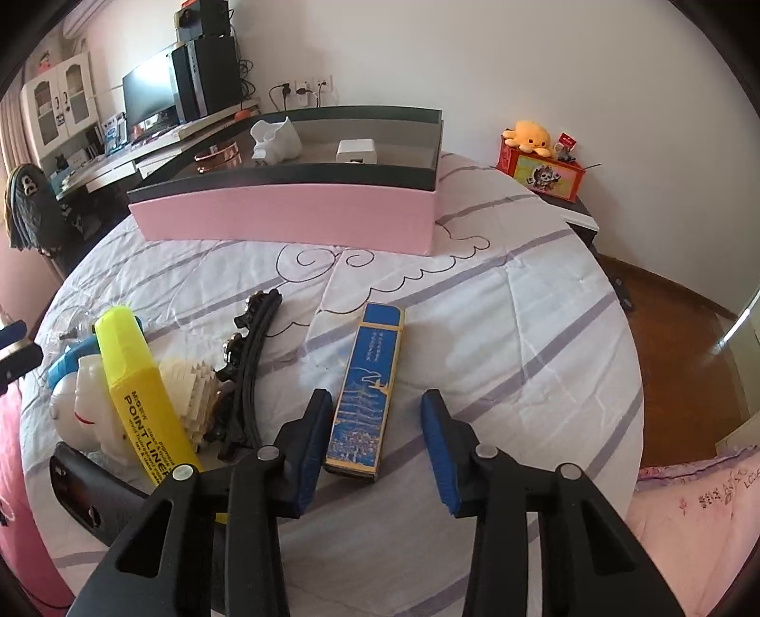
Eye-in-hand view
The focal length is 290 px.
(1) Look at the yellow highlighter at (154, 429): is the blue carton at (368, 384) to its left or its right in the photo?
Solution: right
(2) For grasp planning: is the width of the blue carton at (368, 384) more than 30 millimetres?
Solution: No.
